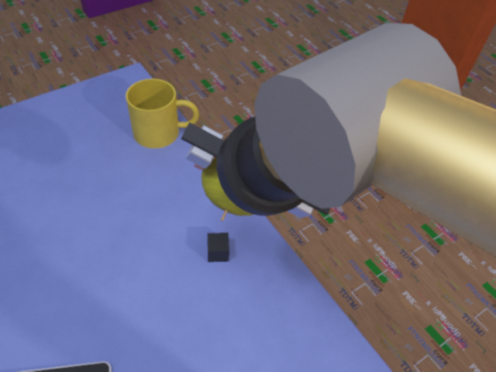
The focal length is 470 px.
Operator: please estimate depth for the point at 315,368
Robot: 58.5 cm
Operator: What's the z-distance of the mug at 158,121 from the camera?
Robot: 75.6 cm
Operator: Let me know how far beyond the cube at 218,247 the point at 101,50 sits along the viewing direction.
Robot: 144.8 cm
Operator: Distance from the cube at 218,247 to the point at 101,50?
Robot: 171.9 cm
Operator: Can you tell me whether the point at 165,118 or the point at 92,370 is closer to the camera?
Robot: the point at 92,370
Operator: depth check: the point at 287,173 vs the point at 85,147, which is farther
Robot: the point at 85,147
